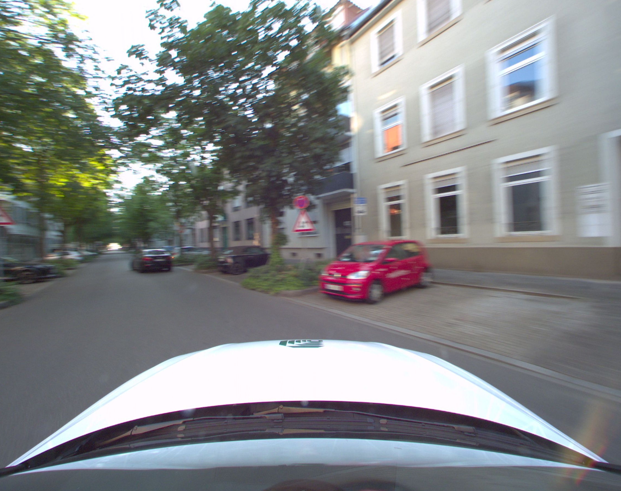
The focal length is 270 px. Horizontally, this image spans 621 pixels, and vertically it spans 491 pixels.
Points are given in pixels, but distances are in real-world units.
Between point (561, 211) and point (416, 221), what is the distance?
4.49 m

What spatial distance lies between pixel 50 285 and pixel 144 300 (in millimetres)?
9332

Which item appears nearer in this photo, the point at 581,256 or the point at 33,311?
the point at 33,311

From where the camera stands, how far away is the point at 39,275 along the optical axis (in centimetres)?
1315

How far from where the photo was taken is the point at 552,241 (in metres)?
8.31

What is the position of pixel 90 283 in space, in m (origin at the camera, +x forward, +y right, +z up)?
(11.94, -10.28, -1.76)

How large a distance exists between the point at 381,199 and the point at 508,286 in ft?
22.3

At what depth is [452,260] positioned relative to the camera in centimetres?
1055

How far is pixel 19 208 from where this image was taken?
2687cm

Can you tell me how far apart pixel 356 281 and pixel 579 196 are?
6.96 m

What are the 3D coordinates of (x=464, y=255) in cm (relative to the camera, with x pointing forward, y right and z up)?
(1021, 567, -35)

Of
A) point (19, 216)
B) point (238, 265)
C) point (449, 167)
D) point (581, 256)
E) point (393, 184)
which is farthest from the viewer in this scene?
point (19, 216)

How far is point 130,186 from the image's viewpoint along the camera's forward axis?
1394 inches

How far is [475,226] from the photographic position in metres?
9.90

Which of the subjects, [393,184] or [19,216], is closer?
[393,184]

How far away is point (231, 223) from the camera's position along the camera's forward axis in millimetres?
28315

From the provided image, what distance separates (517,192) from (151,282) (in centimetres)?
2146

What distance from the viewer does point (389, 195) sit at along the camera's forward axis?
505 inches

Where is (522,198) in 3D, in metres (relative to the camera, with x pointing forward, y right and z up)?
(17.93, 13.64, 3.02)

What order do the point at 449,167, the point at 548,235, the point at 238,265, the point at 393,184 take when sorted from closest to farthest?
the point at 548,235 < the point at 449,167 < the point at 393,184 < the point at 238,265

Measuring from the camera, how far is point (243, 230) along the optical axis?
85.0 feet

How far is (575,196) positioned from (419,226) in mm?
4729

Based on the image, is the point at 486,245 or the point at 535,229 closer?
the point at 535,229
